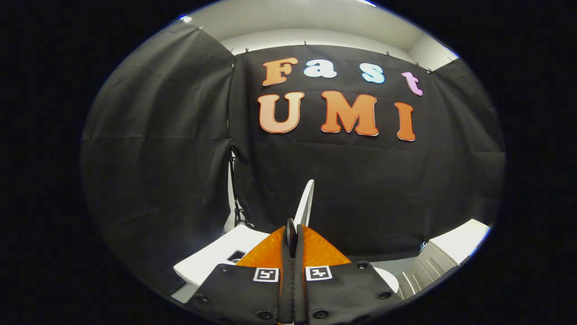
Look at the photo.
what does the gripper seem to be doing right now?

it seems to be reaching toward or handling a white object in front of it, though the exact task isn't clear.

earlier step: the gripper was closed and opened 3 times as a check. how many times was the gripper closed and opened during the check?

3 times

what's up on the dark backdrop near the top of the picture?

those are big colorful cutout letters.

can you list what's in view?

gripper, square markers, letters, black curtain, white objects

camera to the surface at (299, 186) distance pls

The photo places the surface at (299, 186) at a depth of 101.6 centimetres.

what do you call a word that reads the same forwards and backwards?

a palindrome

